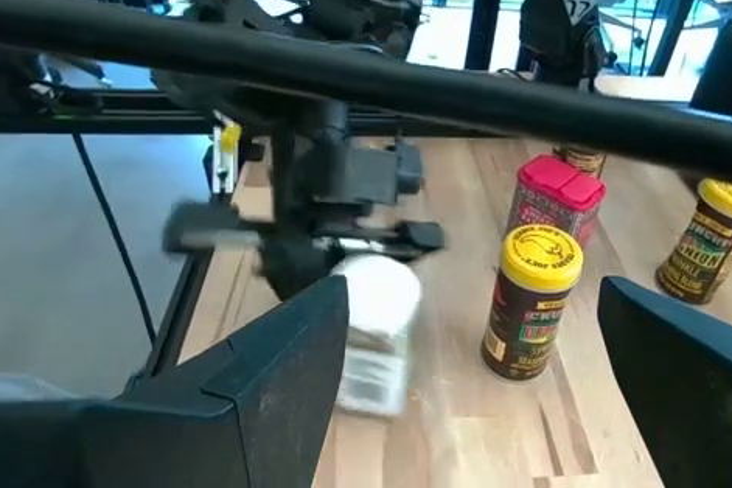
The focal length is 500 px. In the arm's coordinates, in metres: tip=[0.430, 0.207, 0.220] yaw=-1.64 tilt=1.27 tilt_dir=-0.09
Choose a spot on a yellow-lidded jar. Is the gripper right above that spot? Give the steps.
Yellow-lidded jar: at (541, 261)
Going straight down, the gripper lands: below the image
Gap right in the image ≈ 0.064 m
Gap up in the image ≈ 0.143 m
Image right, in the arm's axes = (cos(yaw), sin(yaw)) = (cos(-1.64), sin(-1.64)) = (-0.069, -0.998)
Image up, in the arm's axes = (-sin(yaw), cos(yaw)) = (0.998, -0.069)
Move = gap right * image right + gap up * image up = 0.064 * (-0.069, -0.998) + 0.143 * (0.998, -0.069) = (0.138, -0.074) m
Goal = tip + move = (0.430, 0.207) + (0.138, -0.074) = (0.568, 0.133) m
Distance to move = sqrt(0.138^2 + (-0.074)^2) = 0.157 m
Lined up (within 0.02 m)? 0.157 >= 0.02, so no
